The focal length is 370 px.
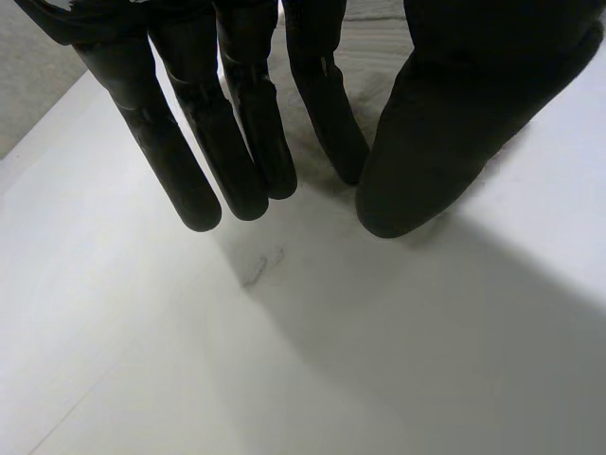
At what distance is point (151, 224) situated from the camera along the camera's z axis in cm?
24.6

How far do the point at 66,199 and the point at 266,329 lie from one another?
0.29m

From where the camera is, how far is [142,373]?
0.596ft

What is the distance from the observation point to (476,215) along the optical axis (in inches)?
5.23

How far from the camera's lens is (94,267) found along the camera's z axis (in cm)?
25.7

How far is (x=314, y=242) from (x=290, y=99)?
109 mm

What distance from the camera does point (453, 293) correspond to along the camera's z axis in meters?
0.12

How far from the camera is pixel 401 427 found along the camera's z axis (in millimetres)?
112

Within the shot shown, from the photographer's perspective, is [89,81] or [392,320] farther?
[89,81]

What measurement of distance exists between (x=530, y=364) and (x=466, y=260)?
0.121ft

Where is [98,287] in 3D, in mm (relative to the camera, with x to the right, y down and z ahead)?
(-134, 37, 241)

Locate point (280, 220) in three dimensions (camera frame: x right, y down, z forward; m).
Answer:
(-0.011, -0.005, 0.183)

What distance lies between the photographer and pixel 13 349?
0.26 metres

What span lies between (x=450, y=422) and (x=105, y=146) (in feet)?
1.23

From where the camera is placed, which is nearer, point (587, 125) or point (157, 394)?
point (587, 125)

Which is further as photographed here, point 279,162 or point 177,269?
point 177,269

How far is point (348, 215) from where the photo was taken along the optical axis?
0.16 metres

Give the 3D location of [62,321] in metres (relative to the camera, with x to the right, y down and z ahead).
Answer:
(-0.160, 0.060, 0.244)

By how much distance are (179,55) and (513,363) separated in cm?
13.2

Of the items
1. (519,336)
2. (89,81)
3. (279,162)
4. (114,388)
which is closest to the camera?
(519,336)

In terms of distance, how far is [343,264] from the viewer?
0.496 ft

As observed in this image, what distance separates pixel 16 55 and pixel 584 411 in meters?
0.71

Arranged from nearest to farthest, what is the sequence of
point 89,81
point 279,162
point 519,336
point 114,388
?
point 519,336, point 279,162, point 114,388, point 89,81
